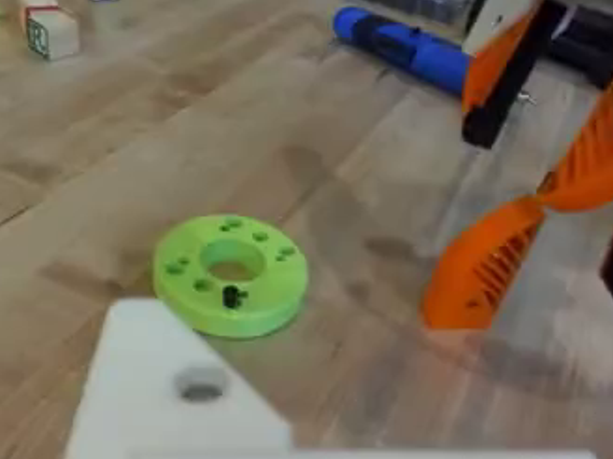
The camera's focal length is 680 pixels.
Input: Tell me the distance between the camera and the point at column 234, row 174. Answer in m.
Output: 0.492m, roughly.
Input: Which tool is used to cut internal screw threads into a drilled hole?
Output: A tap
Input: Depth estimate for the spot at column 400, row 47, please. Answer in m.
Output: Maybe 0.680m.
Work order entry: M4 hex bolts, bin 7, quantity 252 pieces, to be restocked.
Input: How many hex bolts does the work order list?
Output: 252 pieces
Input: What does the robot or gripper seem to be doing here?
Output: It seems to be moving over a wooden surface near a green ring-shaped part, perhaps to pick it up.
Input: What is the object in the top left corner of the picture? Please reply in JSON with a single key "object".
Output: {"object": "toy letter blocks"}
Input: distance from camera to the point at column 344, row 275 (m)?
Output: Depth: 0.428m.
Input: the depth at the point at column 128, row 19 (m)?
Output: It's 0.668m away.
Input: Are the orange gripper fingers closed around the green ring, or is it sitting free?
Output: The green ring is sitting free on the surface, with nothing gripping it.
